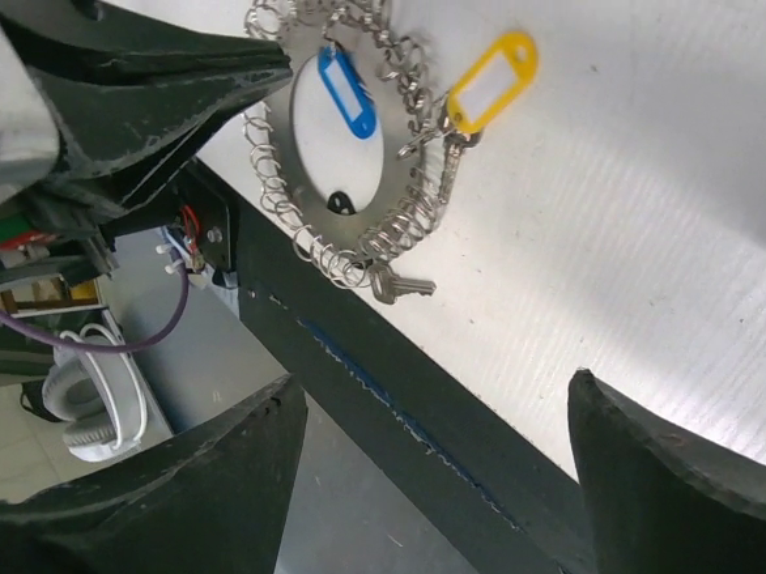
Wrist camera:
The correct sideways move for the gripper to line up with the blue tag is to the left.
direction to move the yellow key to reach the blue tag, left or right: left
